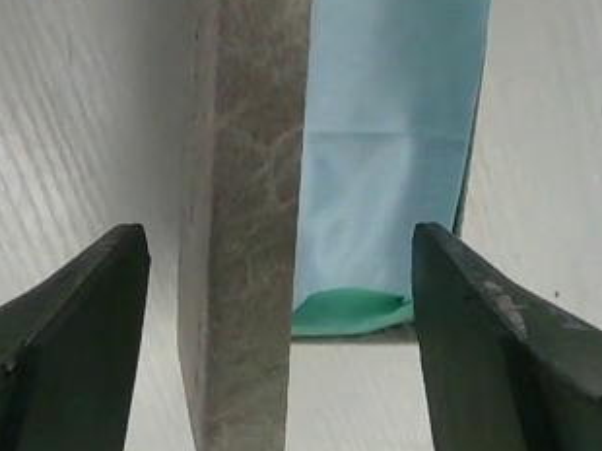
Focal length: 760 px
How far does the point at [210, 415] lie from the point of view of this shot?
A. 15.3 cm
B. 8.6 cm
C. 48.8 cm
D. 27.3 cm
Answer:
A
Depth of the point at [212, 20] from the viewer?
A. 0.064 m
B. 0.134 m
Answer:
B
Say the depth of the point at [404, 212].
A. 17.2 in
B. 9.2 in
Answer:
B
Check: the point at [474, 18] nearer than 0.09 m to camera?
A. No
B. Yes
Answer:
A
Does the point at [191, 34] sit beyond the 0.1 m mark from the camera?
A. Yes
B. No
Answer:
A
